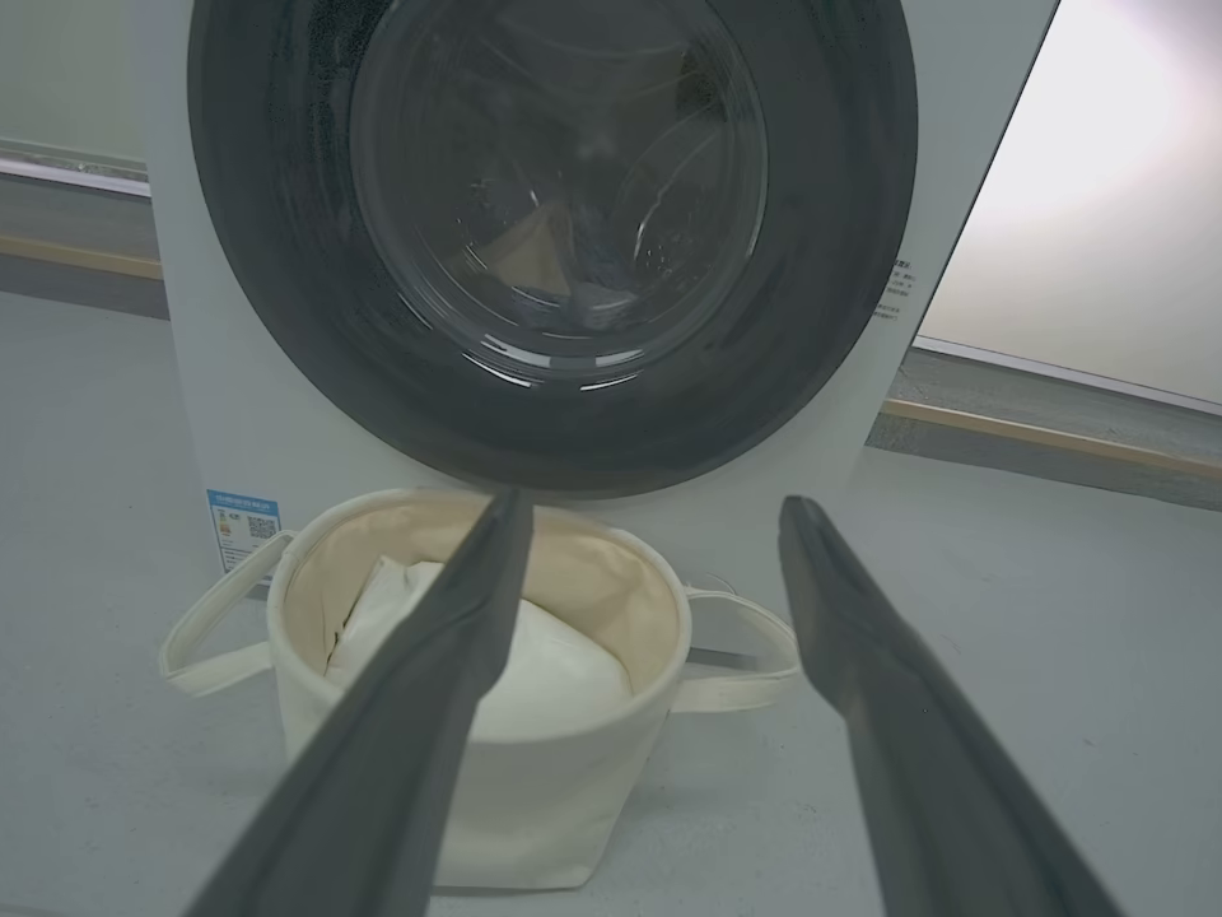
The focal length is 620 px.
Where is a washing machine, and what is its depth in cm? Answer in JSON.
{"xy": [558, 227], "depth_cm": 60.9}
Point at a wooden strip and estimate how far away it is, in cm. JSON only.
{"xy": [32, 250], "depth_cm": 108.6}
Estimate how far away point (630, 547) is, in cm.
56.1
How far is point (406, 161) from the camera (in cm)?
48.7
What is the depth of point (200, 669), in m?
0.392
